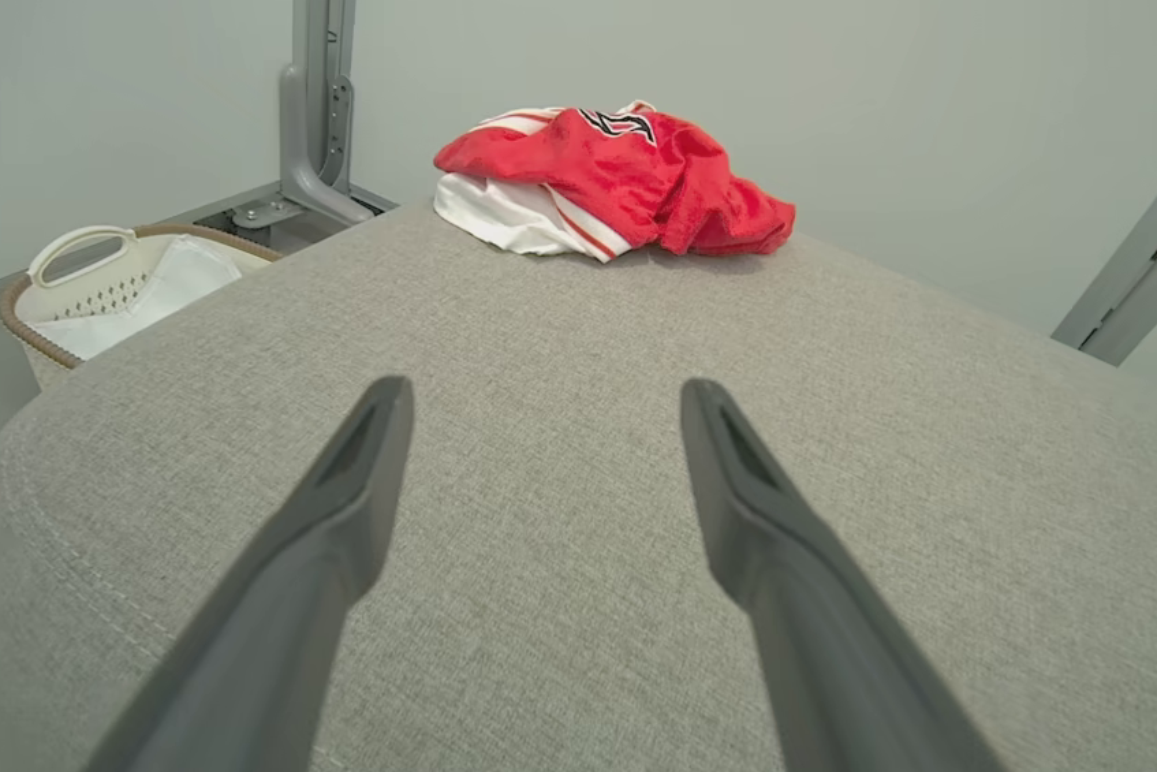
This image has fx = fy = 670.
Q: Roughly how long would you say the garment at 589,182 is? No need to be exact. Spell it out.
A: Eighteen centimetres
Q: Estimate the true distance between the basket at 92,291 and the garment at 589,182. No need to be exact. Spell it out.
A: Fifty-six centimetres
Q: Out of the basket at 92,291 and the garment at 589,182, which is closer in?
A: The garment
